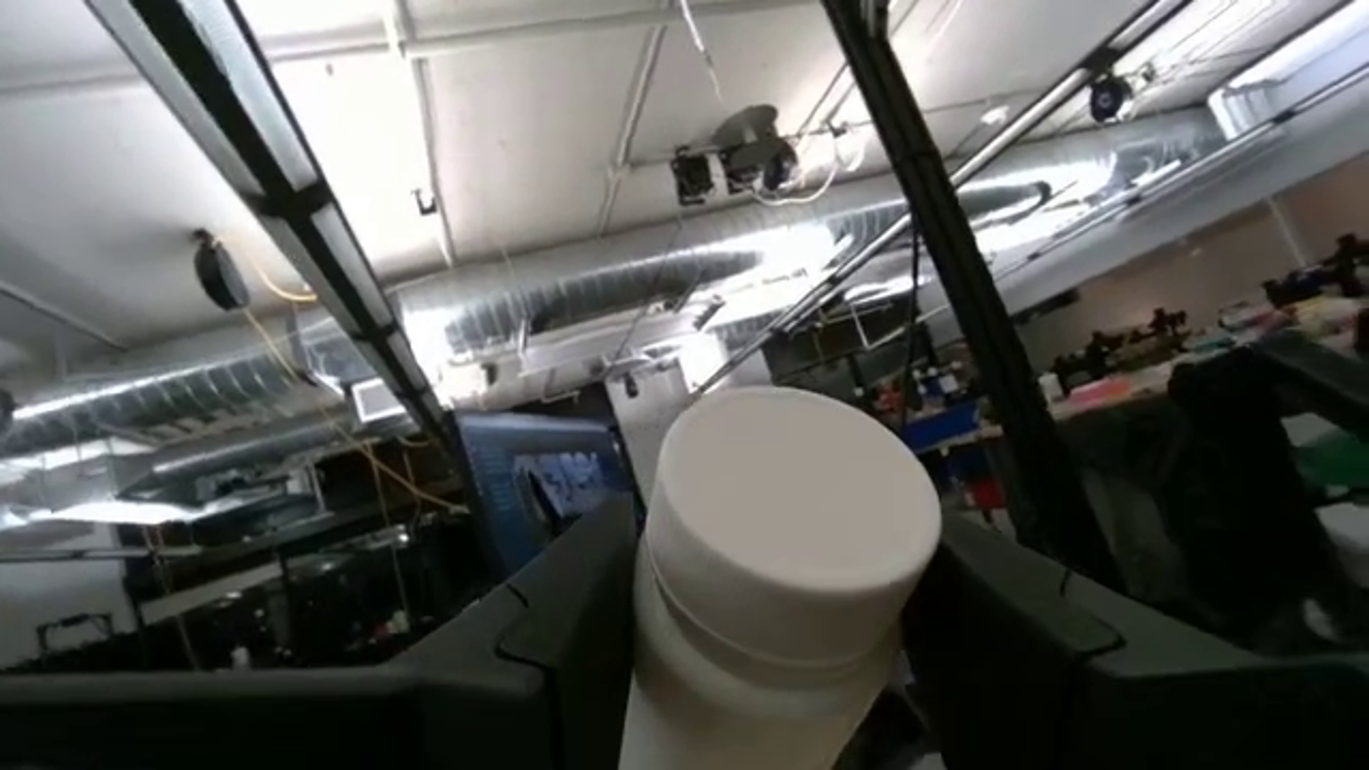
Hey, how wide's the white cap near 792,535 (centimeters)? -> 3.4 cm
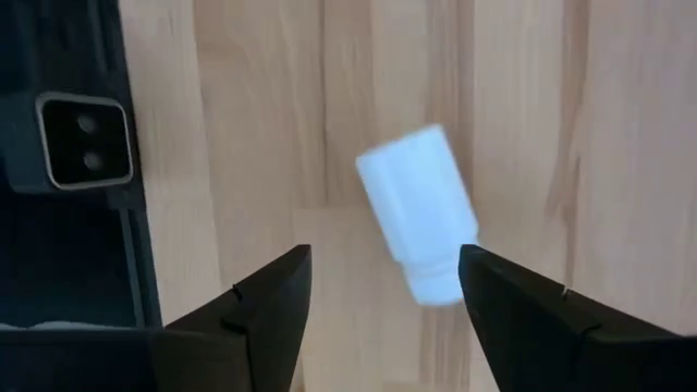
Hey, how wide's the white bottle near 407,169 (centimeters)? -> 4.5 cm
